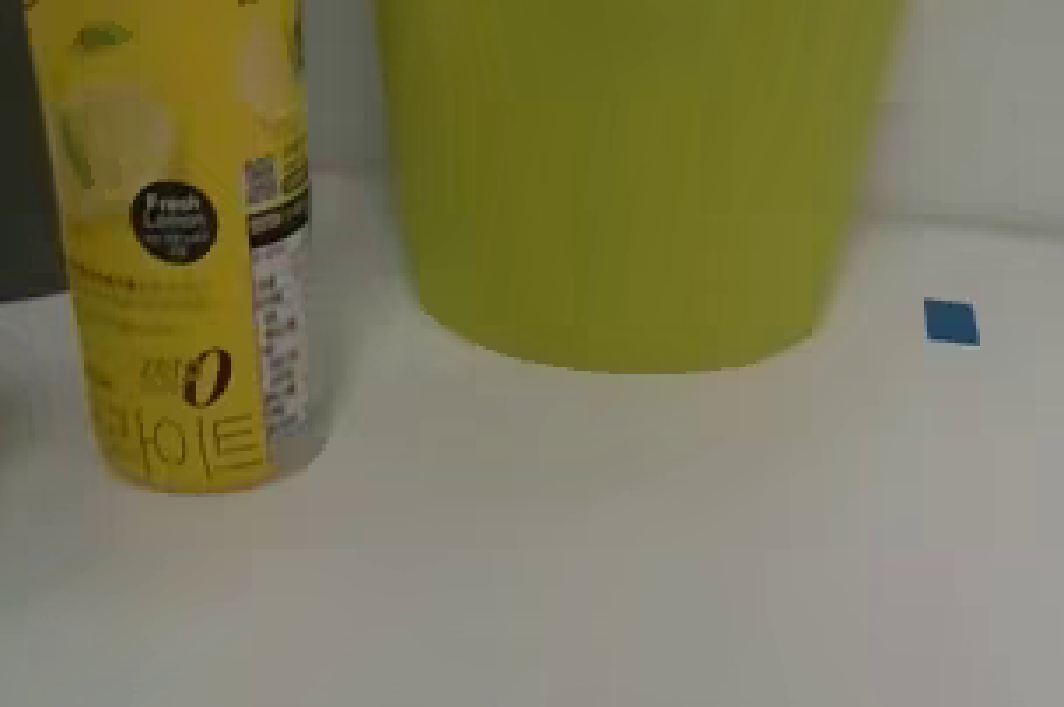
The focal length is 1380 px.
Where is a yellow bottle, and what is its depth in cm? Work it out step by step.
Location: (166, 96)
Edge pixels: (30, 53), (298, 23)
Span in the image = sqrt((298 - 30)**2 + (53 - 23)**2) = 270 px
Real span ~ 6.2 cm
Depth = focal length * real span / span in the image = 1380 * 6.2 / 270 = 31.7 cm
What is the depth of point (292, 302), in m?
0.363
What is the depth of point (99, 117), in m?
0.318
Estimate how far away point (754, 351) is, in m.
0.470
